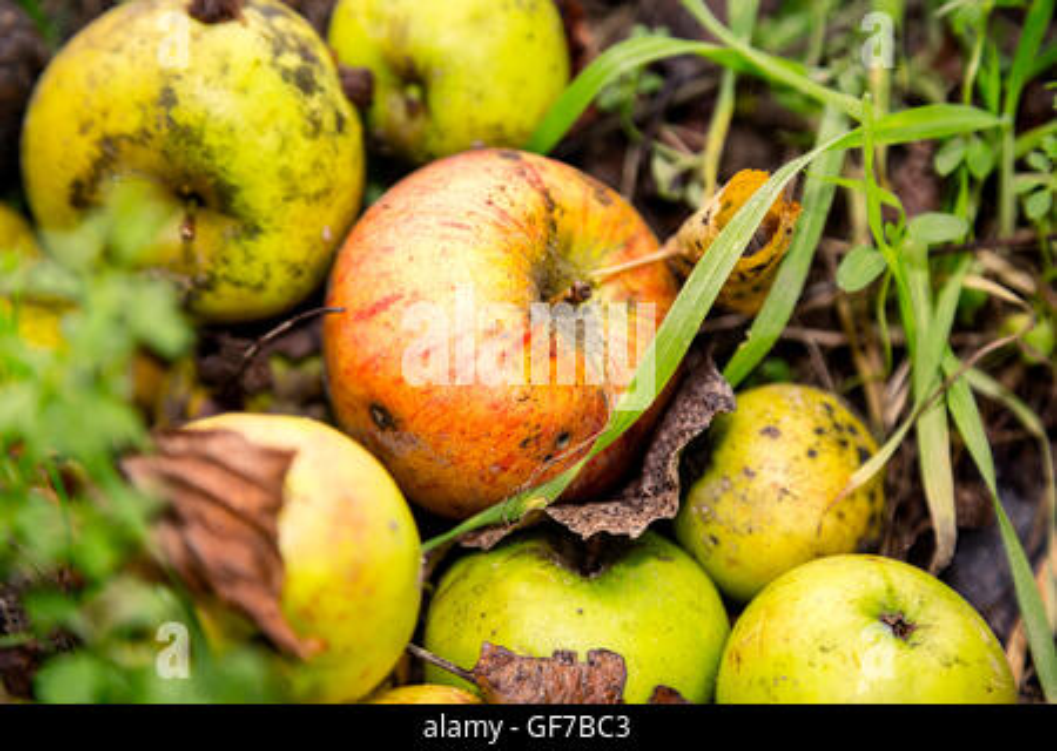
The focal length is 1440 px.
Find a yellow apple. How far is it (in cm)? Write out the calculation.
Location: (863, 641)
Edges: (731, 637), (1001, 648)
Span in pixels = sqrt((1001 - 731)**2 + (648 - 637)**2) = 270 px
Actual span ~ 5.1 cm
Depth = focal length * actual span / span in pixels = 1440 * 5.1 / 270 = 27.2 cm
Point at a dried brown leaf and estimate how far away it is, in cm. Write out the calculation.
Location: (224, 522)
Edges: (177, 430), (290, 653)
Span in pixels = sqrt((290 - 177)**2 + (653 - 430)**2) = 250 px
Actual span ~ 4.3 cm
Depth = focal length * actual span / span in pixels = 1440 * 4.3 / 250 = 24.8 cm
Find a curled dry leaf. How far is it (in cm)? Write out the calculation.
Location: (548, 677)
Edges: (409, 648), (687, 702)
Span in pixels = sqrt((687 - 409)**2 + (702 - 648)**2) = 283 px
Actual span ~ 5.5 cm
Depth = focal length * actual span / span in pixels = 1440 * 5.5 / 283 = 28.0 cm
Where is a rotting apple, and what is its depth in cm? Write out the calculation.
Location: (489, 329)
Edges: (419, 503), (560, 165)
Span in pixels = sqrt((560 - 419)**2 + (503 - 165)**2) = 366 px
Actual span ~ 7.6 cm
Depth = focal length * actual span / span in pixels = 1440 * 7.6 / 366 = 29.9 cm
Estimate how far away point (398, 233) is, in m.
0.302
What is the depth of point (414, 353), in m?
0.290
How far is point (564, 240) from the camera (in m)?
0.317
